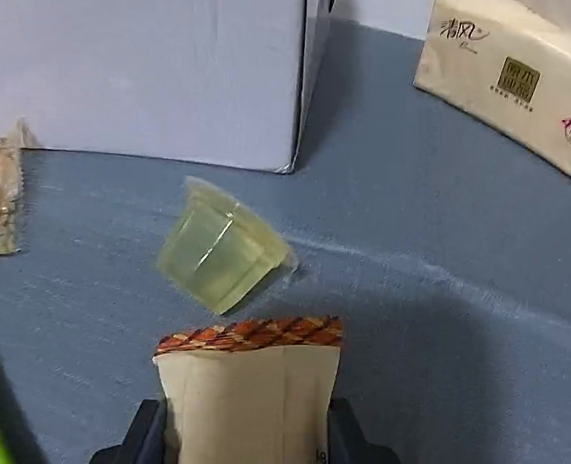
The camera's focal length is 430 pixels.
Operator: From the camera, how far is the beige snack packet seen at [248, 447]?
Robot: 100 millimeters
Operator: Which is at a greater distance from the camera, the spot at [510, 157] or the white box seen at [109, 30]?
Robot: the spot at [510, 157]
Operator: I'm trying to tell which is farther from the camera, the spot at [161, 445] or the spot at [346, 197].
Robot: the spot at [346, 197]
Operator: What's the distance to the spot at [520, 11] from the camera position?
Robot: 213 millimeters
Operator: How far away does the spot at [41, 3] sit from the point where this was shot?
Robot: 140 millimeters
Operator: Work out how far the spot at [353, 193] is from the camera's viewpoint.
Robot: 194 millimeters
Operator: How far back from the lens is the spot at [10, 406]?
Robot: 112 millimeters
